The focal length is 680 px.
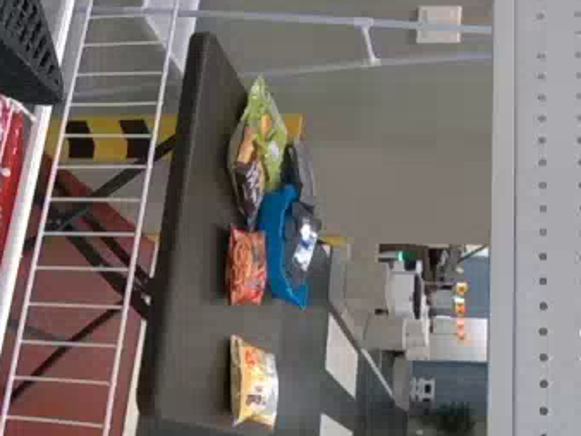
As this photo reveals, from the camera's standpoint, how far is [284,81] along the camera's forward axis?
6.374 ft

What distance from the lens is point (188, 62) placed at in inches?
53.79

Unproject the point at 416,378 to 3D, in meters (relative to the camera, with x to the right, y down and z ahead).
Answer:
(1.675, 2.134, 8.758)

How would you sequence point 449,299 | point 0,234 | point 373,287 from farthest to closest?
point 449,299 > point 373,287 > point 0,234

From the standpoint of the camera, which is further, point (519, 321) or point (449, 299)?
point (449, 299)

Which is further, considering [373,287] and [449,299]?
[449,299]

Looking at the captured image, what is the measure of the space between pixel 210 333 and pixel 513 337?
1.025 m

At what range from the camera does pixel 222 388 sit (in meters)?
1.422

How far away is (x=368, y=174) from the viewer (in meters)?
1.969

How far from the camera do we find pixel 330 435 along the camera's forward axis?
611.8 centimetres

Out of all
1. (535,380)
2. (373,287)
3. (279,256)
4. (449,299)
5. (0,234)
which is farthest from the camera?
(449,299)

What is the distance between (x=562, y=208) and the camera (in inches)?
16.61

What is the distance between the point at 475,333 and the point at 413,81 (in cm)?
718.4

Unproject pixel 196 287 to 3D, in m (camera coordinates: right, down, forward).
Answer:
(-0.178, 0.136, 1.311)

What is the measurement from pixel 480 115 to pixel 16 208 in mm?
1431

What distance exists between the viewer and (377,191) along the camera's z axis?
205.7 cm

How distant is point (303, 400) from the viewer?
5.241m

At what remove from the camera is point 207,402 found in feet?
4.411

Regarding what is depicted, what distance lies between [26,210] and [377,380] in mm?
8004

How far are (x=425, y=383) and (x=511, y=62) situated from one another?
28.531 feet

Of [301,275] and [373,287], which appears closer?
[301,275]

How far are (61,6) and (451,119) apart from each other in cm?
133.7

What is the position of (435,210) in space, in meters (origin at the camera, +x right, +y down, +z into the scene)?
(0.464, -0.023, 2.146)
